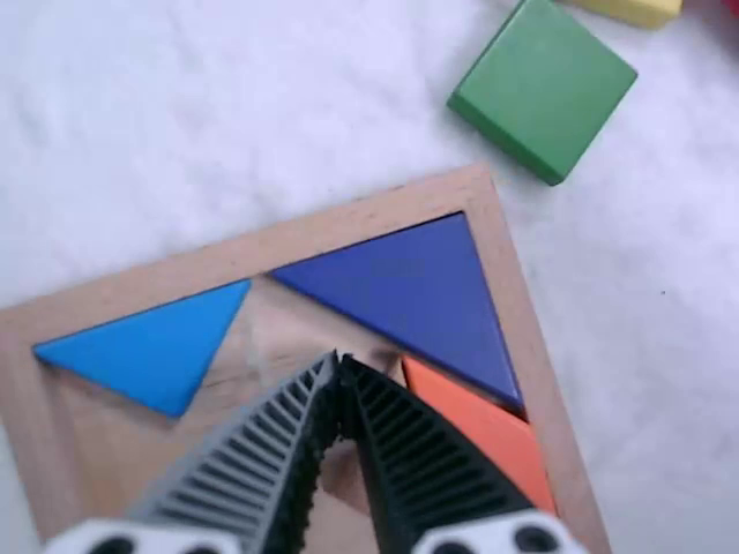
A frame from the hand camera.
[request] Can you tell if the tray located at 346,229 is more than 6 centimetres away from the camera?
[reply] yep
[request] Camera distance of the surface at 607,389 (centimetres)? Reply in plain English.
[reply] The surface at 607,389 sits 13.4 centimetres from the camera.
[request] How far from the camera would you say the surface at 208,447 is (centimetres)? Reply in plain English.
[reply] The camera is separated from the surface at 208,447 by 9.3 centimetres.
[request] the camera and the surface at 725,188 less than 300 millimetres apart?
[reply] yep
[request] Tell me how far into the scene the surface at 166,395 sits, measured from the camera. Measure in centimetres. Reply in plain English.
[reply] The surface at 166,395 has a depth from the camera of 11.5 centimetres.
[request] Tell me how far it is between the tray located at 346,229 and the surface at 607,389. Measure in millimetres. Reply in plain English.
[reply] A string stretched from the tray located at 346,229 to the surface at 607,389 would measure 78 millimetres.
